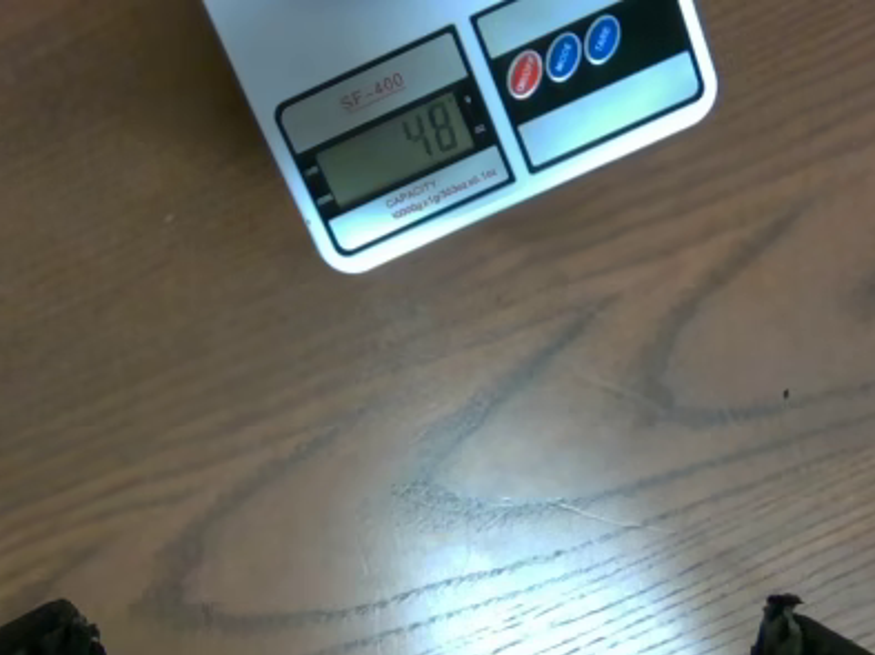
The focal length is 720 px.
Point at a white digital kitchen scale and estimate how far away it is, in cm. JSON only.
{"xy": [438, 103], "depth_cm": 24.6}
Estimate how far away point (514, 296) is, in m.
0.274
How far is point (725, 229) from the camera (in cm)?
27.2
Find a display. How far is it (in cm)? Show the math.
Position in the image: (418, 140)
Edge pixels: (328, 179), (462, 120)
Size in pixels = sqrt((462 - 328)**2 + (179 - 120)**2) = 146 px
Real size ~ 5.1 cm
Depth = focal length * real size / size in pixels = 720 * 5.1 / 146 = 25.2 cm
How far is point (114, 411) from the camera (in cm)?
27.9
